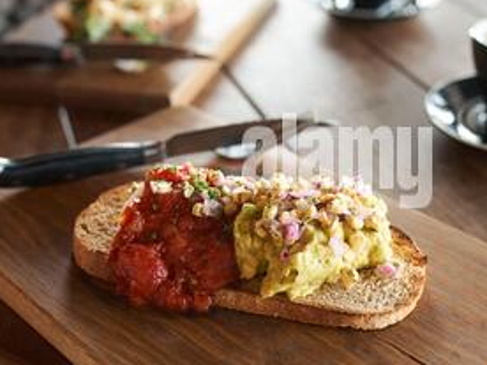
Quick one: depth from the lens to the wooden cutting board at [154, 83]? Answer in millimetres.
865 mm.
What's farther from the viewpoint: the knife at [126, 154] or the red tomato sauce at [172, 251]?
The knife.
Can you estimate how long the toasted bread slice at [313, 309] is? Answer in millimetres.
161 mm.
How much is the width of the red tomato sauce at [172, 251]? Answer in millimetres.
58 mm.
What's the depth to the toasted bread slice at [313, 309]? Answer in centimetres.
63.1 cm.
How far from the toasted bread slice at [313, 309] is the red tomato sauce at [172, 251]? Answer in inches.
3.0 in.
